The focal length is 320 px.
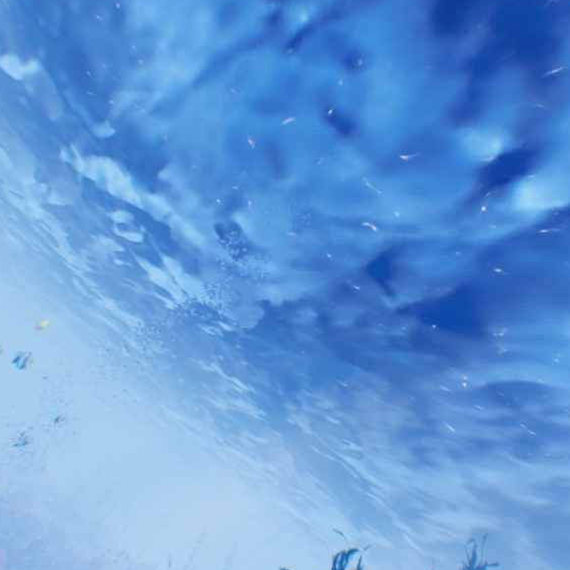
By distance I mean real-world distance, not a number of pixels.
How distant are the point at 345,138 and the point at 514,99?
3.03 m

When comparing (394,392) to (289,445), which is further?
(289,445)

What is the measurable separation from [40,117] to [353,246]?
1370cm

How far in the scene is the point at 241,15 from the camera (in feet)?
22.1

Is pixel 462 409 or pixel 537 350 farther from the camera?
pixel 462 409

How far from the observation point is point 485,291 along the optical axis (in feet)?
23.7

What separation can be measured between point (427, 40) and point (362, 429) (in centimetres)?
1377

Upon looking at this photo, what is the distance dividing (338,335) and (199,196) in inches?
264

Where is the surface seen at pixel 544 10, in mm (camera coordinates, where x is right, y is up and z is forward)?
(3617, 3816, 4421)

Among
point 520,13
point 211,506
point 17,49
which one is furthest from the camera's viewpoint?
point 211,506

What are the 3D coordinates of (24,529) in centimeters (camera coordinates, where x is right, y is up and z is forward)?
(-1782, -1679, 2212)

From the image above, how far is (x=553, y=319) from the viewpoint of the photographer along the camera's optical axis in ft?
22.1

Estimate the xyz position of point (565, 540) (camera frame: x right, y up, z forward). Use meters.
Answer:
(10.10, -9.20, 10.88)

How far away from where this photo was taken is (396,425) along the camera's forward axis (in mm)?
12419

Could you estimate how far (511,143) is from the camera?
214 inches

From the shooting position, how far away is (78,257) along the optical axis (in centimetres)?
2061

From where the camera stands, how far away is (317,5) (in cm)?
588

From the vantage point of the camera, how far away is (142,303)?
64.0 ft

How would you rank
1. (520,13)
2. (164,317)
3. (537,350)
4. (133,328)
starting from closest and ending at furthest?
1. (520,13)
2. (537,350)
3. (164,317)
4. (133,328)

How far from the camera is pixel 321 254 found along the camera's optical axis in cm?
930

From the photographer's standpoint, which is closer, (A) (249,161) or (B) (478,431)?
(A) (249,161)

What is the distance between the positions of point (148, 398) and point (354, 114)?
37.6 m

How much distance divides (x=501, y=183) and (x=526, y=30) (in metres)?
2.24
